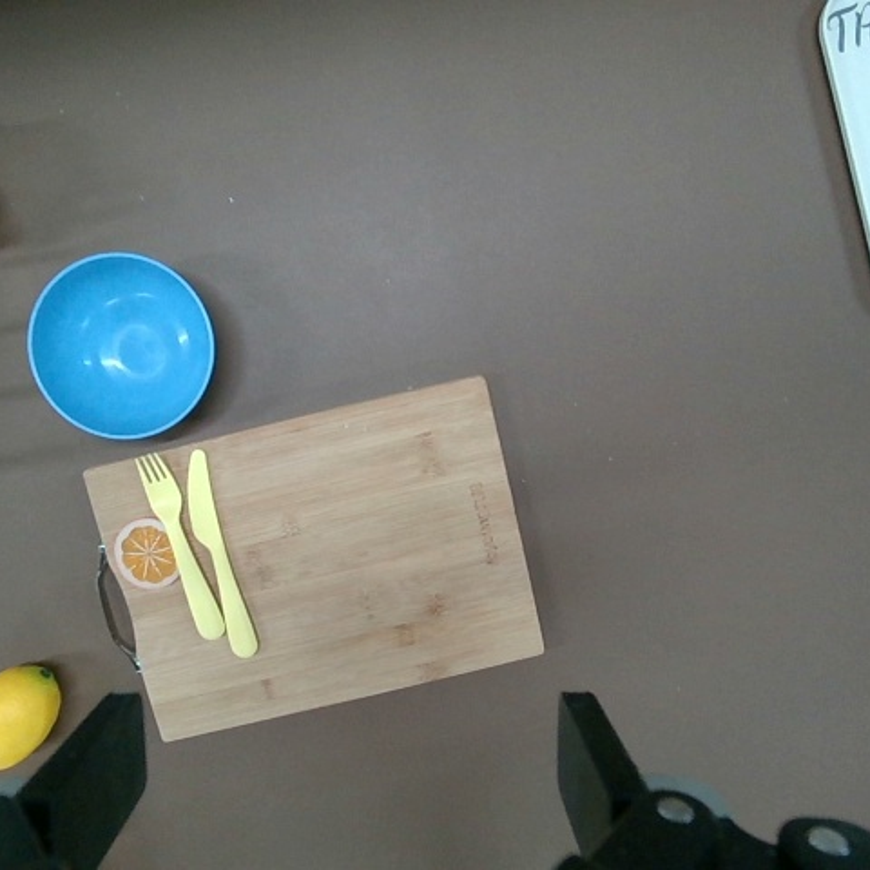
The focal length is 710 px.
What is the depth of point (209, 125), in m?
0.544
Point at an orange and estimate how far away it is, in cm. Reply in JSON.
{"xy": [144, 557], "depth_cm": 56.1}
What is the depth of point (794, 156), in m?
0.558
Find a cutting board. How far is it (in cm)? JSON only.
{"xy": [374, 535], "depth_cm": 56.8}
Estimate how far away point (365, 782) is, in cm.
60.2
